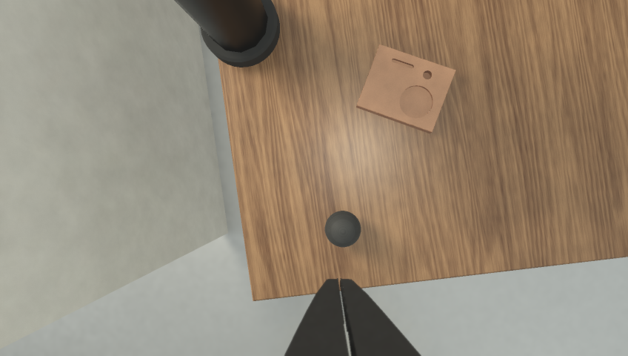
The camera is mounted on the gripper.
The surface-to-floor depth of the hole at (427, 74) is 7mm.
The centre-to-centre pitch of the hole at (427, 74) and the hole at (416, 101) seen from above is 32mm.
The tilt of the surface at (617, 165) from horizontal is 0 degrees.
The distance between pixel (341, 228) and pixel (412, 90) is 173mm.
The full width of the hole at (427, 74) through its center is 10mm.
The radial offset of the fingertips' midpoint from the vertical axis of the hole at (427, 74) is 190mm.
